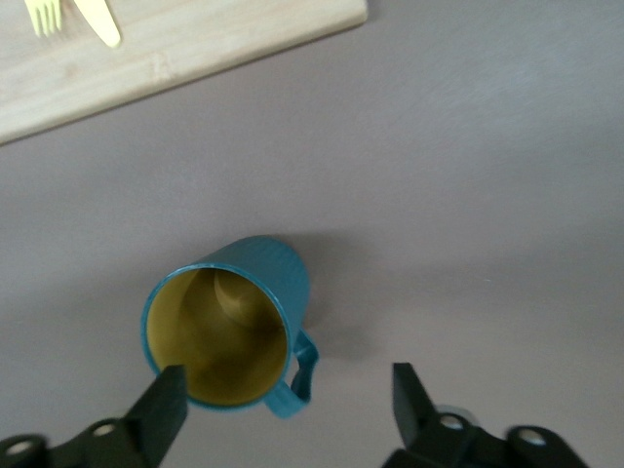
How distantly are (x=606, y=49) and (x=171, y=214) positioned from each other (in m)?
0.307

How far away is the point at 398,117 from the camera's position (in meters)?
0.254

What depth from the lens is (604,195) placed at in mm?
244

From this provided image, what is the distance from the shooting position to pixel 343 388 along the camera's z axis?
0.285 m

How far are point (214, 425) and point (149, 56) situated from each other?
276mm

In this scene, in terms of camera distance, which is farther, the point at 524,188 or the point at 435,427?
the point at 524,188

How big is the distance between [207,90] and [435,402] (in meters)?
0.280

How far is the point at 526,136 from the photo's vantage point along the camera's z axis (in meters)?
0.245

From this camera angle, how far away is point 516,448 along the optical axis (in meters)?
0.093

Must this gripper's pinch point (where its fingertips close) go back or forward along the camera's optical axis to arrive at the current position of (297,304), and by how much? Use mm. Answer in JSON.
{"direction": "forward", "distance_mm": 49}

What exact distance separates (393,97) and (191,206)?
0.532ft

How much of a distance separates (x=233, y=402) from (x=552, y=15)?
292 millimetres

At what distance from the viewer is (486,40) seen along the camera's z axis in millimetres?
239

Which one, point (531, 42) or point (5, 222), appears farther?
point (5, 222)

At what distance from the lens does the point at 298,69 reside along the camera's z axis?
0.256 meters

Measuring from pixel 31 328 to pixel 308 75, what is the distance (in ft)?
0.980

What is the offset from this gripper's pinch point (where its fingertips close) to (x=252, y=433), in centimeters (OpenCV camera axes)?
(-3.9, 9.7, 13.3)

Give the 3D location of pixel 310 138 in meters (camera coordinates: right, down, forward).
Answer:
(-0.003, -0.067, 0.263)

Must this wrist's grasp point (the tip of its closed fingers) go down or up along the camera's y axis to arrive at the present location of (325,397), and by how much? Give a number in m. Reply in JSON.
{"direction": "down", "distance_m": 0.064}

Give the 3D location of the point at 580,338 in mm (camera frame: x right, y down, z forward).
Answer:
(185, 72, 260)

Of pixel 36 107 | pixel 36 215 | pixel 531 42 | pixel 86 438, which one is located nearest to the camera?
pixel 86 438

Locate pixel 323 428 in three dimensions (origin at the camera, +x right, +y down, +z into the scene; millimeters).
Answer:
(7, 150, 291)

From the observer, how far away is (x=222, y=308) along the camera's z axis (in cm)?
26.2

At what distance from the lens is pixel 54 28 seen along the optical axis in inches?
9.75

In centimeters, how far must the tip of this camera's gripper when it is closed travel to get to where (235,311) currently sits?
10.9

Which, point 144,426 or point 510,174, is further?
point 510,174

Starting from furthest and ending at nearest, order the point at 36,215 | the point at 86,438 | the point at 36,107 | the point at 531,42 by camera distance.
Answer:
the point at 36,215
the point at 36,107
the point at 531,42
the point at 86,438
